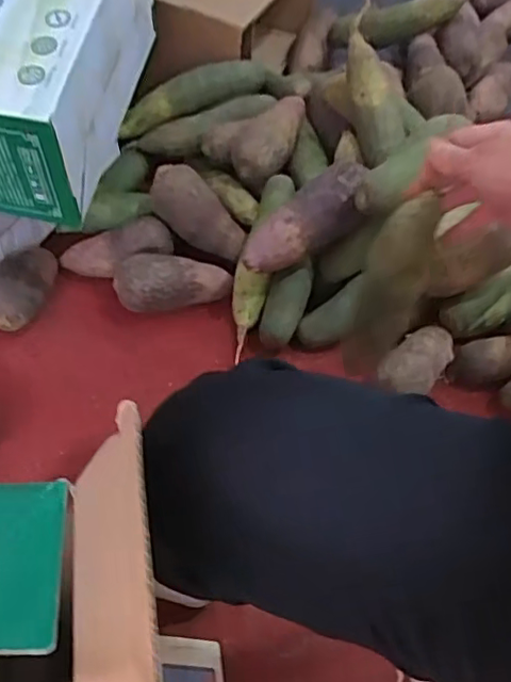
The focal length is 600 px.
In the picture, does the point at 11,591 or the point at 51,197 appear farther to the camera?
the point at 51,197

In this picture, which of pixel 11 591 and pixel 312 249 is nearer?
pixel 11 591

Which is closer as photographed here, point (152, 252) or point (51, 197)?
point (51, 197)

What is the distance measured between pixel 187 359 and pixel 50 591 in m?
0.61

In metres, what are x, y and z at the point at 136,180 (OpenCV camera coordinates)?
(-0.195, -0.239, 1.075)

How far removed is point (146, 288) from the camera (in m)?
0.84

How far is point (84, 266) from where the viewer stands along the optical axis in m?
0.93

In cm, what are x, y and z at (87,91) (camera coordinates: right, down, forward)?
(-18.5, -25.4, 74.5)

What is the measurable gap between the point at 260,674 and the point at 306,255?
530mm

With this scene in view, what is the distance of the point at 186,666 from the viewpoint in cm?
53.4

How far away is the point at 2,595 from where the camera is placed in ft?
0.86

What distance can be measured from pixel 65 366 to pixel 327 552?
604 mm

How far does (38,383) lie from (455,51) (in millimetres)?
961

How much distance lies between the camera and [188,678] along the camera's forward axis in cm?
52.9

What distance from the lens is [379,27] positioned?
1223 millimetres

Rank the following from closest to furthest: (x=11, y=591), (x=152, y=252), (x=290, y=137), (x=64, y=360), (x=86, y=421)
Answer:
(x=11, y=591)
(x=86, y=421)
(x=64, y=360)
(x=152, y=252)
(x=290, y=137)

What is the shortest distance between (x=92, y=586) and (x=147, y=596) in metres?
0.07

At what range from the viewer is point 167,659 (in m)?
0.53

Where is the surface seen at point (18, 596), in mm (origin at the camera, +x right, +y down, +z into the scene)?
(-113, 121, 263)

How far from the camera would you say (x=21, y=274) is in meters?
0.84

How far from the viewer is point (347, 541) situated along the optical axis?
0.30 meters

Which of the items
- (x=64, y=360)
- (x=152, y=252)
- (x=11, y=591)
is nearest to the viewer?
(x=11, y=591)

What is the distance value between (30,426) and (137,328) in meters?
0.21
